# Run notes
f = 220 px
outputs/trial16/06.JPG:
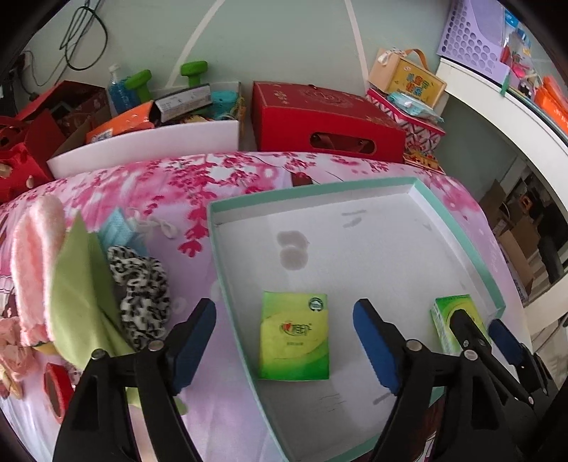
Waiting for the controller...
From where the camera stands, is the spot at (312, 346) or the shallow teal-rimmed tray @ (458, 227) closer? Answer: The spot at (312, 346)
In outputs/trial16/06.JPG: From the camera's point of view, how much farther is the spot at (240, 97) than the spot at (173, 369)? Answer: 304 millimeters
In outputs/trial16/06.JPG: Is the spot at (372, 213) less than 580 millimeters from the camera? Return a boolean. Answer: True
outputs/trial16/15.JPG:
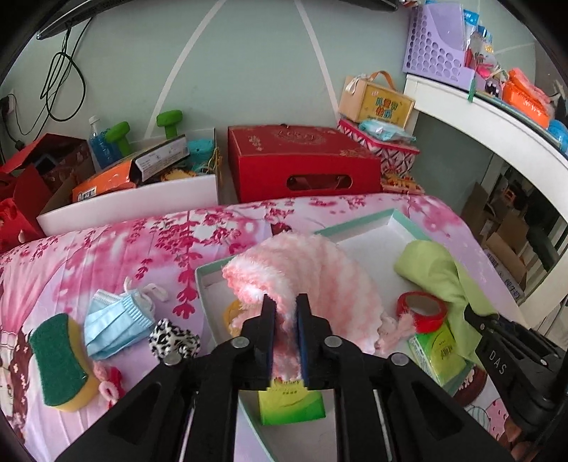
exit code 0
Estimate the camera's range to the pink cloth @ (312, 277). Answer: 135 millimeters
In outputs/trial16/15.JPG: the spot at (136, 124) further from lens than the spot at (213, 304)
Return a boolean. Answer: True
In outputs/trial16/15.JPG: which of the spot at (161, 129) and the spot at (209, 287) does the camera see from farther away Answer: The spot at (161, 129)
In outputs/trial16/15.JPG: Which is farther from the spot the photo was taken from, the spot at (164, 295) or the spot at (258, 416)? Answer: The spot at (164, 295)
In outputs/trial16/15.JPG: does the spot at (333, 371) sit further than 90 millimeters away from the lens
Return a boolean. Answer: False
